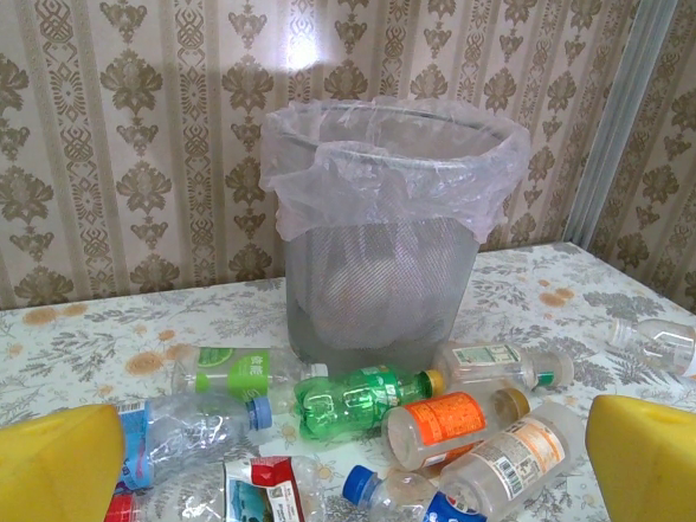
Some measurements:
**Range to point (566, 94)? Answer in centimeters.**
83.2 cm.

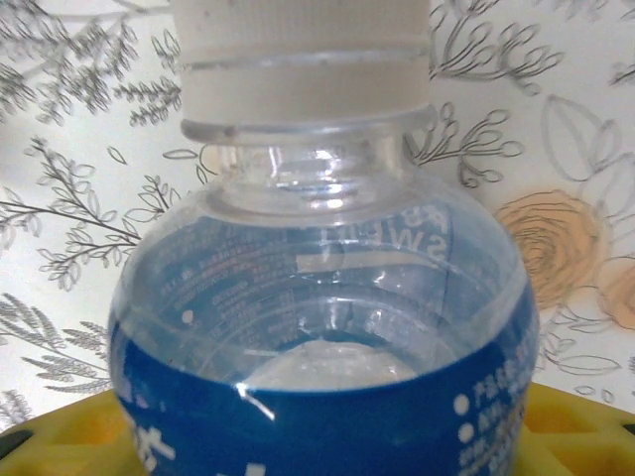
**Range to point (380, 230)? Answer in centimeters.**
10.6 cm.

